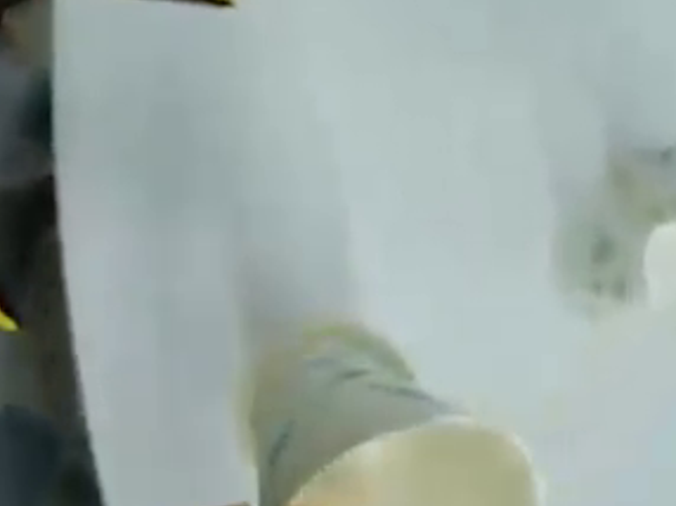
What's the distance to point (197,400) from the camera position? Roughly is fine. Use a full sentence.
Relative to the camera, point (197,400) sits at a depth of 0.27 metres.

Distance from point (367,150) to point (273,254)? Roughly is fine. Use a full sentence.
Point (367,150) lies at a distance from point (273,254) of about 0.09 metres.

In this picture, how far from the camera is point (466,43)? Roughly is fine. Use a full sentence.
Relative to the camera, point (466,43) sits at a depth of 0.32 metres.

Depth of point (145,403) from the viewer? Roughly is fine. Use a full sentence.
Point (145,403) is at a depth of 0.27 metres.

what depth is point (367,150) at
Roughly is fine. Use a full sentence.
The z-distance from the camera to point (367,150) is 0.30 metres.

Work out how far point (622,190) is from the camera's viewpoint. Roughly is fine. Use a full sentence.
Seen from the camera, point (622,190) lies at a depth of 0.31 metres.

